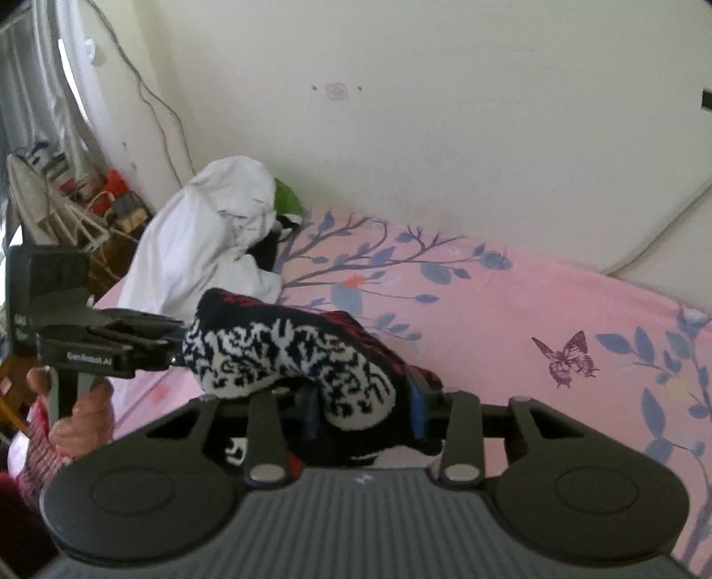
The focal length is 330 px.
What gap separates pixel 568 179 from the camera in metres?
0.262

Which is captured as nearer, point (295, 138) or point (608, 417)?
point (608, 417)

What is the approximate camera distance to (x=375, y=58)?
0.285 metres

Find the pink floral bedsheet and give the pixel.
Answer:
(512, 312)

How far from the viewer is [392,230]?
0.475 m

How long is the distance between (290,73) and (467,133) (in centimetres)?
25.2

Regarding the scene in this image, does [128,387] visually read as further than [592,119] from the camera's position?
Yes

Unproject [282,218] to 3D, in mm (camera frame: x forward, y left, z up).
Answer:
(559, 144, 147)

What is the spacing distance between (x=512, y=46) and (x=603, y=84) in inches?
3.28

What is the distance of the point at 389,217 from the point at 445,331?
0.197 metres

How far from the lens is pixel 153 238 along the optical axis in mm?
451

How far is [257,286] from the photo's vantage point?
1.396 ft

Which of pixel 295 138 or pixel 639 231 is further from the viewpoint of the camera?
pixel 295 138

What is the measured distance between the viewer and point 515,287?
0.357 m

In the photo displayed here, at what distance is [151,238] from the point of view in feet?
1.487

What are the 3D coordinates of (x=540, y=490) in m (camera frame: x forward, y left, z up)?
(0.048, -0.032, -0.035)

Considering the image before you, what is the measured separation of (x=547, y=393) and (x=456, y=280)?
0.176m

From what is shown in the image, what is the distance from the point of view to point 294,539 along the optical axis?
0.043 m
